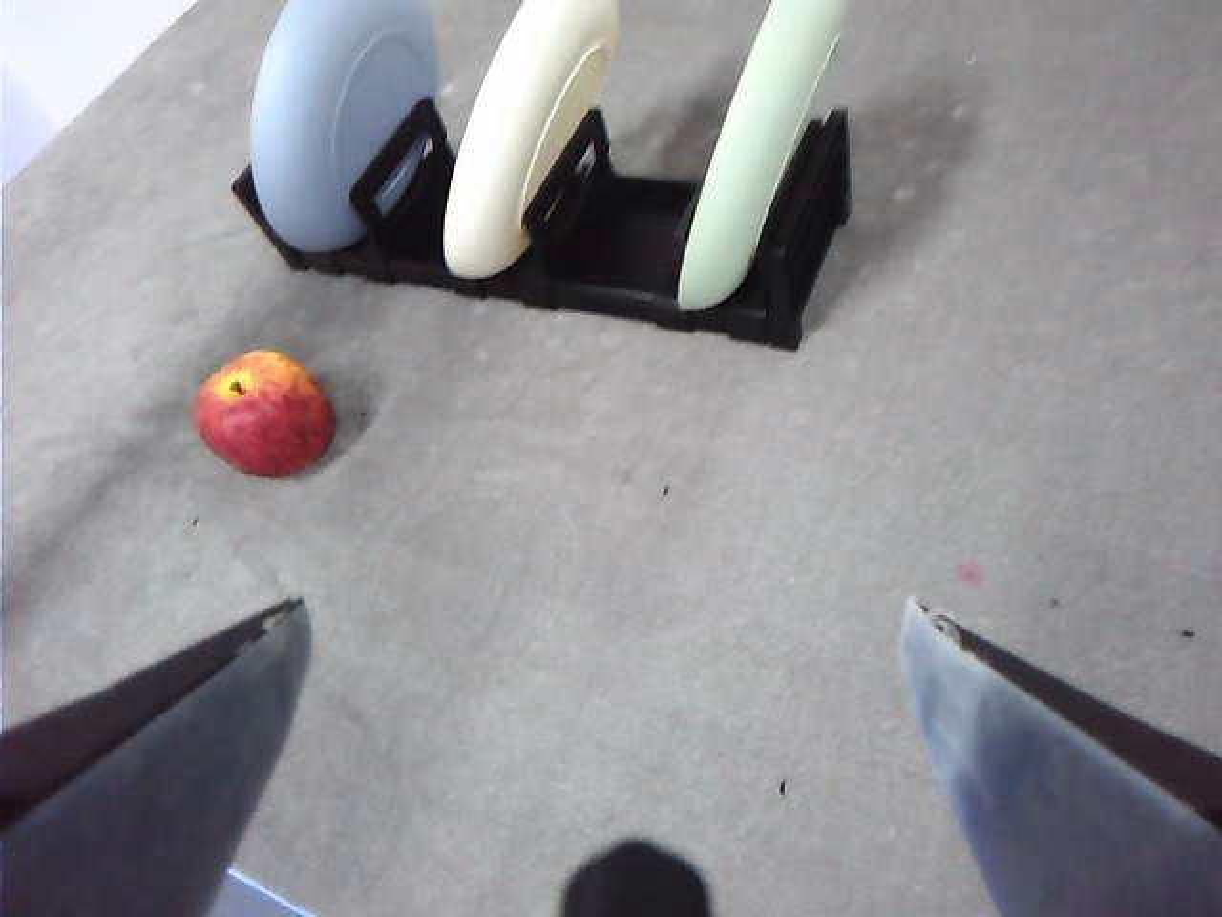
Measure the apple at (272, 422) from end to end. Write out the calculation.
Actual size ≈ 7.4 cm
Endpoints: (220, 370), (310, 461)
Size in the image = √((310 - 220)² + (461 - 370)²) = 128 px
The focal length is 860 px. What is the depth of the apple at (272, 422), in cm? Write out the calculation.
Depth = focal length · actual size / size in the image = 860 · 7.4 / 128 = 49.7 cm
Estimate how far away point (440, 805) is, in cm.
40.8
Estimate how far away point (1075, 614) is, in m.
0.387
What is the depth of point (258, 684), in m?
0.110
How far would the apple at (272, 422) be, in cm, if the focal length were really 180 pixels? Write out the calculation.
Depth = focal length · actual size / size in the image = 180 · 7.4 / 128 = 10.4 cm
